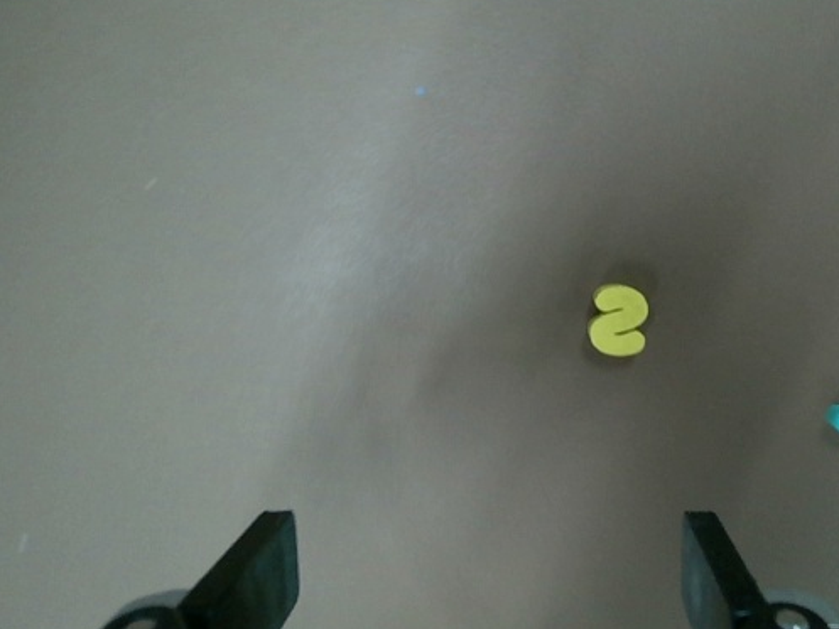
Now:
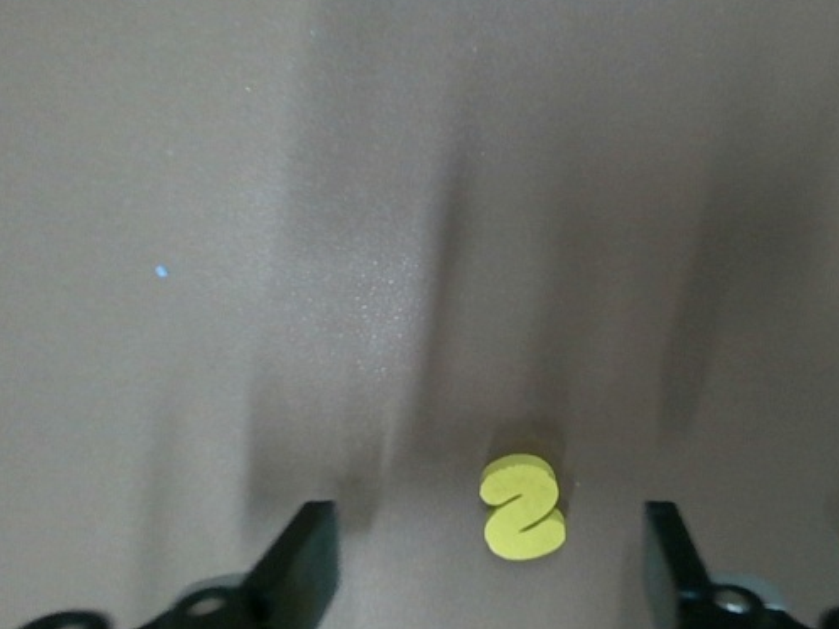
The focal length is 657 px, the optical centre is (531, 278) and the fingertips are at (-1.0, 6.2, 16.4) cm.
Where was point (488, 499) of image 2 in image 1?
[599, 306]
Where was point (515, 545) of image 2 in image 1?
[610, 343]
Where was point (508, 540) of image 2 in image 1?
[606, 338]
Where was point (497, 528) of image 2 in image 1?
[599, 328]
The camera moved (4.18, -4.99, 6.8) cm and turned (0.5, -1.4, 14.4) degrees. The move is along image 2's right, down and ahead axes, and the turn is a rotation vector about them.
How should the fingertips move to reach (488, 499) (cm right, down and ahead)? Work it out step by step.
Match in image 1: (599, 306)
Lens distortion: small
With the camera's turn undone = (599, 306) rotated by (-0.5, 1.4, -14.4) degrees = (621, 292)
Disparity in y = 292 - 499 = -207 px
Pixels from centre = 292 - 278 = 14 px
Depth = (focal length * move down - pixels from centre * move ahead) / disparity = (657 * (-4.99) - 14 * 6.8) / (-207) = (-3278.43 - 95.2) / (-207) = -3373.63 / (-207) = 16.3 cm
Right of the camera = (x - centre x) * depth / focal length = (488 - 531) * 16.3 / 657 = -1.1 cm
Down from the camera = (y - centre y) * depth / focal length = (499 - 278) * 16.3 / 657 = 5.5 cm
Offset = (right, down, depth) - fingertips = (-1.1, 5.5, 16.3) - (-1.0, 6.2, 16.4) = (-0.1, -0.7, -0.1) cm
If I closed now, would that point be between the fingertips? yes
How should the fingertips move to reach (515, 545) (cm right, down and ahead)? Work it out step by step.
Match in image 1: (610, 343)
Lens distortion: small
With the camera's turn undone = (610, 343) rotated by (-0.5, 1.4, -14.4) degrees = (641, 325)
Disparity in y = 325 - 545 = -220 px
Pixels from centre = 325 - 278 = 47 px
Depth = (focal length * move down - pixels from centre * move ahead) / disparity = (657 * (-4.99) - 47 * 6.8) / (-220) = (-3278.43 - 319.6) / (-220) = -3598.03 / (-220) = 16.4 cm
Right of the camera = (x - centre x) * depth / focal length = (515 - 531) * 16.4 / 657 = -0.4 cm
Down from the camera = (y - centre y) * depth / focal length = (545 - 278) * 16.4 / 657 = 6.7 cm
Offset = (right, down, depth) - fingertips = (-0.4, 6.7, 16.4) - (-1.0, 6.2, 16.4) = (0.6, 0.5, 0.0) cm
If I closed now, would that point be between the fingertips? yes
